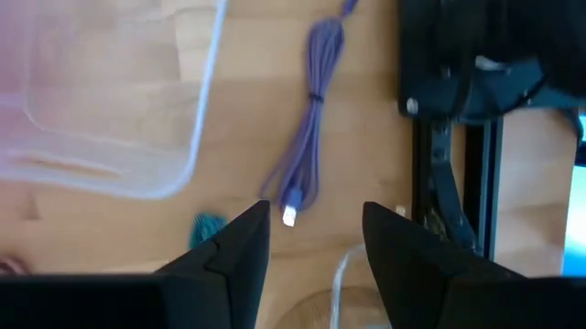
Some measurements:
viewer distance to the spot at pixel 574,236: 13 inches
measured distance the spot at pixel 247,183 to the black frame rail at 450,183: 7 inches
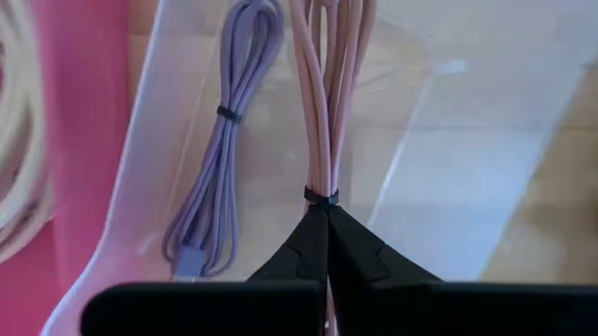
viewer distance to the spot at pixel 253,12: 6 inches
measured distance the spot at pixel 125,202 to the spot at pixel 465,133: 8 inches
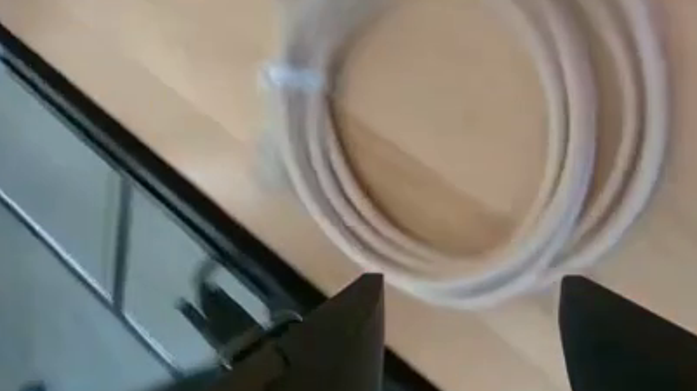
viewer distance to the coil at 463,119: 8 inches
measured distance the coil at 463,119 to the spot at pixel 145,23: 8 inches
